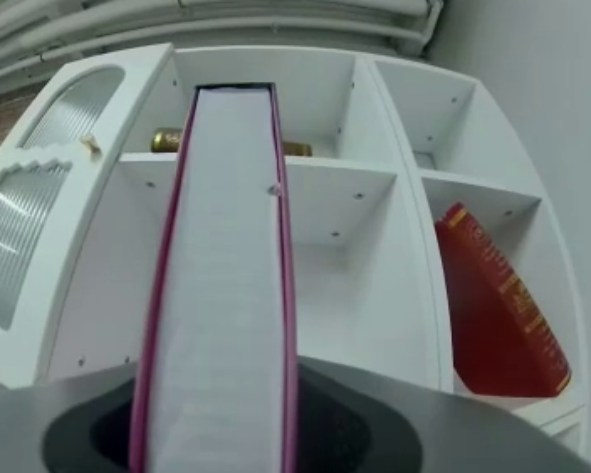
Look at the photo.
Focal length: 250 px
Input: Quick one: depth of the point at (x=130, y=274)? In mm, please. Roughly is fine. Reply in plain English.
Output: Along the camera's viewing axis, the point at (x=130, y=274) is 351 mm out.
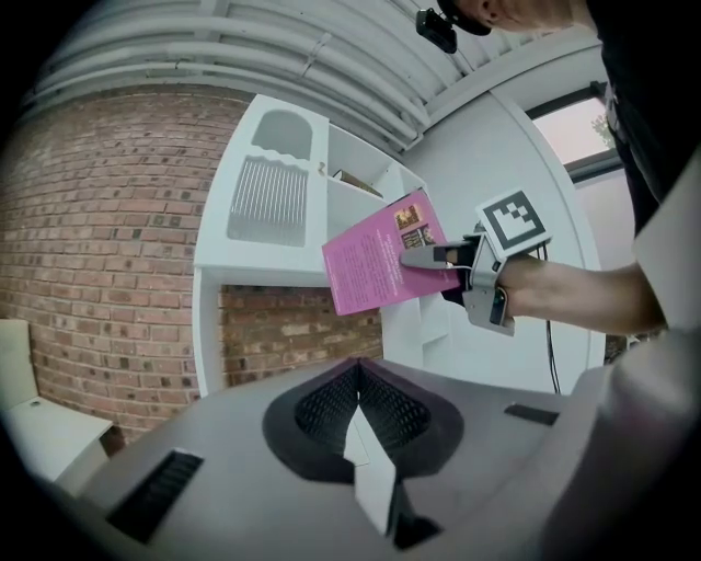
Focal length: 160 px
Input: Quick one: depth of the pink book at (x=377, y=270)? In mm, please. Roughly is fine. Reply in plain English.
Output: Along the camera's viewing axis, the pink book at (x=377, y=270) is 281 mm out.
